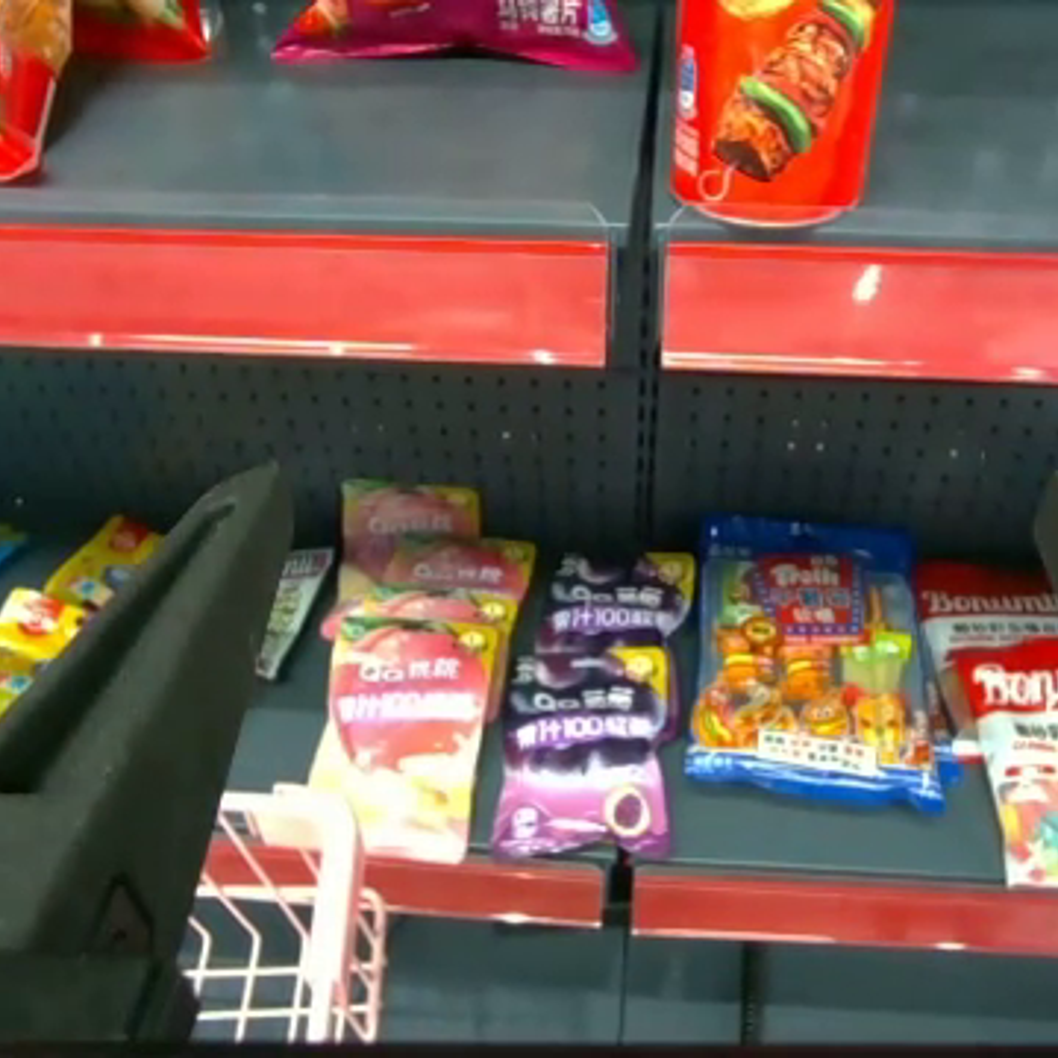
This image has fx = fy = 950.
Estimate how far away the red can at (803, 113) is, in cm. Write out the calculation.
Real span ≈ 6.1 cm
Opposite edges: (677, 113), (874, 113)
Span in the image = 874 - 677 = 197 px
Depth = focal length × real span / span in the image = 950 × 6.1 / 197 = 29.4 cm
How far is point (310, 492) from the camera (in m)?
0.775
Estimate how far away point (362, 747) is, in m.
0.616
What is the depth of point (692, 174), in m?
0.310
